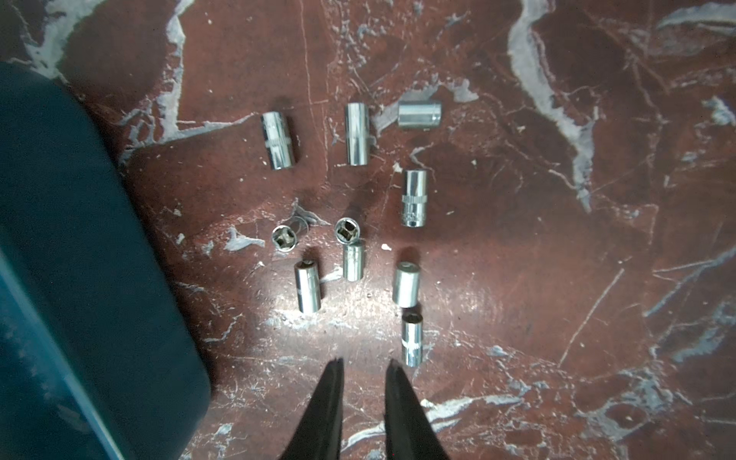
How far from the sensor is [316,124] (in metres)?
0.132

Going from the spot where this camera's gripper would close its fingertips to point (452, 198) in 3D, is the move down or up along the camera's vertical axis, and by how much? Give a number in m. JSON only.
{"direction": "up", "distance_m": 0.064}

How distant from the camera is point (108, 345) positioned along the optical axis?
11.0cm

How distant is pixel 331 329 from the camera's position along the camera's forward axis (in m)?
0.161

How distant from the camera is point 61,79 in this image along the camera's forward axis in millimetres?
142

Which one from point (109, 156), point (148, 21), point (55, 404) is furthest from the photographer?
point (55, 404)

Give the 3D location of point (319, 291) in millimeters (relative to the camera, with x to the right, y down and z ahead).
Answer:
(-24, 35, 149)

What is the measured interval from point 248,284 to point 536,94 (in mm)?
179

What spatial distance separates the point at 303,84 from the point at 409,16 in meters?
0.057

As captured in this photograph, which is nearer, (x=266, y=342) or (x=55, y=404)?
(x=266, y=342)

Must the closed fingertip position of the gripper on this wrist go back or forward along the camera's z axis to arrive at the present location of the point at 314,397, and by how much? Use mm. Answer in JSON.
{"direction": "back", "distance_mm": 21}

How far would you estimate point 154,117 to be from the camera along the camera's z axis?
0.464ft

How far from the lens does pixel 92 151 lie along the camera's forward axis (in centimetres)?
13.1

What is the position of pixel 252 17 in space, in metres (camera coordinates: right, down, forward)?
(-0.052, -0.093, 0.123)

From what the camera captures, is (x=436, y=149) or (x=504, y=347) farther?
(x=504, y=347)

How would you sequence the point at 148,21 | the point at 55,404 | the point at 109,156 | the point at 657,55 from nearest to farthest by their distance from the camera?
the point at 657,55
the point at 148,21
the point at 109,156
the point at 55,404

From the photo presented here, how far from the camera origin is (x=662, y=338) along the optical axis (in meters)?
0.137

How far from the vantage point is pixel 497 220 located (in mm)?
133

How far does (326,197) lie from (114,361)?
0.378 feet

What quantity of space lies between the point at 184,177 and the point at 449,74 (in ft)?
0.491

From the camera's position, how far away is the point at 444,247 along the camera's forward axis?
140 millimetres

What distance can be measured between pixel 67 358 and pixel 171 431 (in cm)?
6.4

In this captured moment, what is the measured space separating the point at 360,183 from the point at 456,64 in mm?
68

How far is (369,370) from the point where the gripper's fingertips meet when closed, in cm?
7.8

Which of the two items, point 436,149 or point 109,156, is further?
point 109,156

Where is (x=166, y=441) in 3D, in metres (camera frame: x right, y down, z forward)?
(-0.096, 0.099, 0.127)

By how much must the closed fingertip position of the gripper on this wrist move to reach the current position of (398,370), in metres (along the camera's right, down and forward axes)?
(0.012, -0.006, -0.010)
